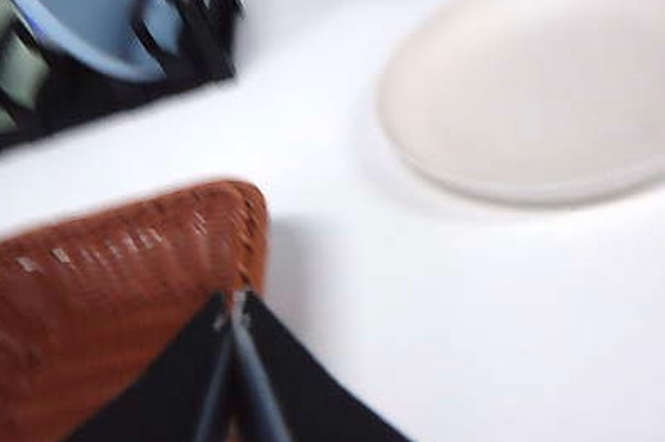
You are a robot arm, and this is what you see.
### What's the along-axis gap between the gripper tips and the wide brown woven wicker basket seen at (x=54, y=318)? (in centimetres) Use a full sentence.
Along where the gripper points, the separation between its tips and the wide brown woven wicker basket is 28.8 centimetres.

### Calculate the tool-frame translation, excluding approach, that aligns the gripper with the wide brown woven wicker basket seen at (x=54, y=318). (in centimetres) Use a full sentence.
The in-plane displacement from the gripper axis to the wide brown woven wicker basket seen at (x=54, y=318) amounts to 10.8 centimetres to the left and 17.9 centimetres down.

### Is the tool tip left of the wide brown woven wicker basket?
nope

